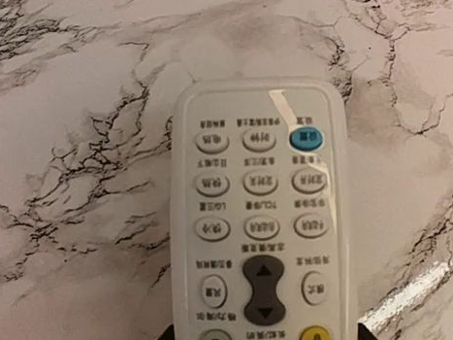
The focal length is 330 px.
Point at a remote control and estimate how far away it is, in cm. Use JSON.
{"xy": [265, 299], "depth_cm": 7.7}
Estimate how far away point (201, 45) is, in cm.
15.6
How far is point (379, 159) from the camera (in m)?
0.149
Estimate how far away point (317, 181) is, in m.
0.084
